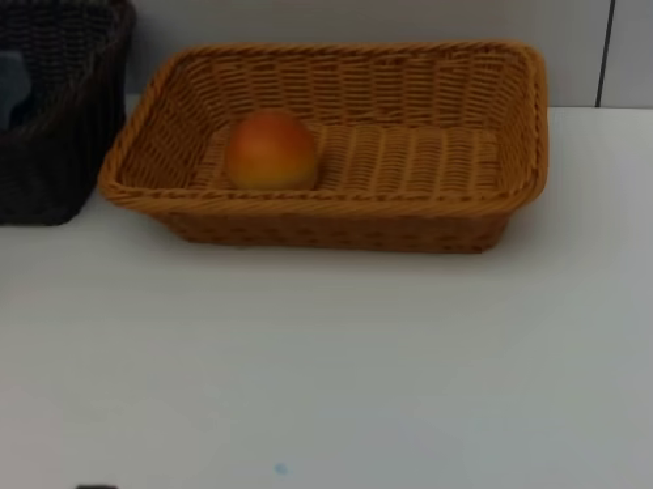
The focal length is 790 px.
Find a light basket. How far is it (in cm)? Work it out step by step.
Position in the image: (360, 225)
Endpoints: (113, 147), (547, 147)
Span in the image = 547 − 113 = 434 px
Actual span ≈ 30.0 cm
Distance from the camera = focal length × actual span / span in the image = 790 × 30.0 / 434 = 54.6 cm
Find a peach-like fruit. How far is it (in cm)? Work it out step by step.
Position in the image: (271, 151)
Endpoints: (225, 150), (318, 150)
Span in the image = 318 − 225 = 93 px
Actual span ≈ 6.8 cm
Distance from the camera = focal length × actual span / span in the image = 790 × 6.8 / 93 = 57.8 cm
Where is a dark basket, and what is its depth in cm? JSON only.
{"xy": [45, 145], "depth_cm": 54.2}
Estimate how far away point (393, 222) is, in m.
0.530
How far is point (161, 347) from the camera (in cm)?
51.5
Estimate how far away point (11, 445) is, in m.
0.466
